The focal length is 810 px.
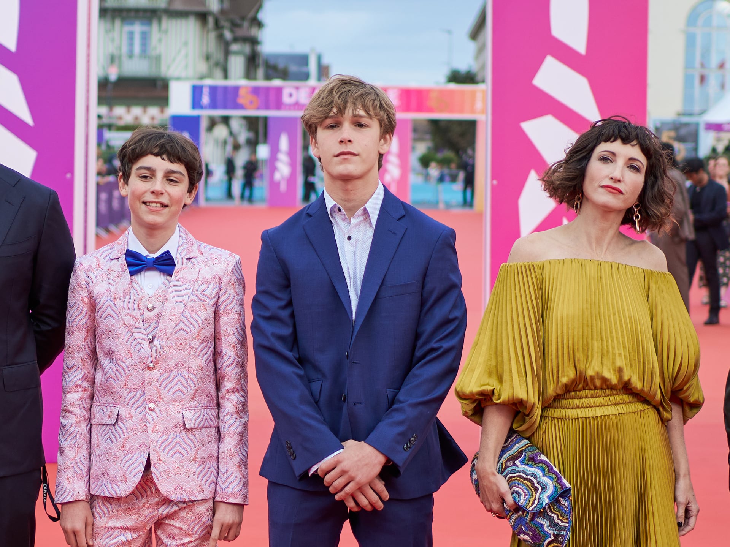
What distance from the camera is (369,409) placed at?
2.31 m

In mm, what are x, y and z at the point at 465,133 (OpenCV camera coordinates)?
(6335, -8816, 50656)

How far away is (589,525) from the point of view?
7.66 ft

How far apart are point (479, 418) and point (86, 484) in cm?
119

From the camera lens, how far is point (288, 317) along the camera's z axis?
2.38 meters

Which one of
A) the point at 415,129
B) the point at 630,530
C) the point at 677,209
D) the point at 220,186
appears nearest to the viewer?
the point at 630,530

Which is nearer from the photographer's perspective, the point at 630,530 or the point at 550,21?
the point at 630,530

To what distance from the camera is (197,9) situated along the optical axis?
45.8 metres

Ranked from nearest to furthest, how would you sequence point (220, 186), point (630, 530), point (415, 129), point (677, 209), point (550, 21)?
1. point (630, 530)
2. point (550, 21)
3. point (677, 209)
4. point (220, 186)
5. point (415, 129)

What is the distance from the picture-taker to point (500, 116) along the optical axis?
487cm

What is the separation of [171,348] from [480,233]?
18.4 meters

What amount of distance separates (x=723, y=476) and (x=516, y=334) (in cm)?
315

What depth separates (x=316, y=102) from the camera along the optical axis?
2457 millimetres

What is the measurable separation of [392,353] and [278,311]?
14.0 inches

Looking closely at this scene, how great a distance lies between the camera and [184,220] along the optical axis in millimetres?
21844

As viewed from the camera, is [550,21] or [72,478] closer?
[72,478]

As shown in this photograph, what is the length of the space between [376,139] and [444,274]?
46 cm

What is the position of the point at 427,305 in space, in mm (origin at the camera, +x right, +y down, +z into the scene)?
(184, 95, 2379)

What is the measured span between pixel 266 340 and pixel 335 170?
21.2 inches

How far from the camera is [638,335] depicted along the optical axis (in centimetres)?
232

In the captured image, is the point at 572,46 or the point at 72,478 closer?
the point at 72,478

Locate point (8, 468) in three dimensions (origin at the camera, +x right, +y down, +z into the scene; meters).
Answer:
(-1.03, 0.57, 2.34)

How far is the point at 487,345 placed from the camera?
2.37 meters
